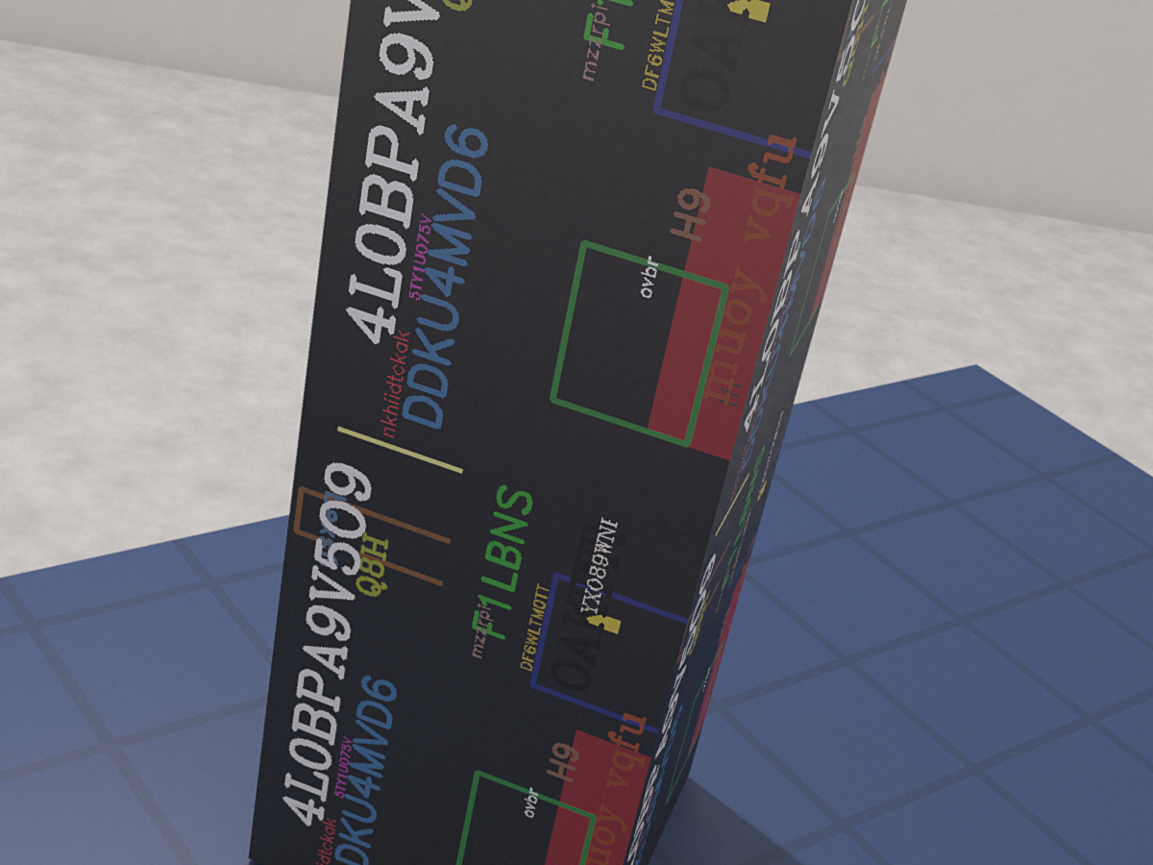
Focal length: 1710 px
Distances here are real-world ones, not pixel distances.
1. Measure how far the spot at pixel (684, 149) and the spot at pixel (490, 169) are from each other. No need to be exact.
It comes to 3 cm.
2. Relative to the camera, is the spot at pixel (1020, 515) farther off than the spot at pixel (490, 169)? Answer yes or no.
Yes.
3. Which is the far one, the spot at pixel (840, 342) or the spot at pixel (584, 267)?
I think the spot at pixel (840, 342).
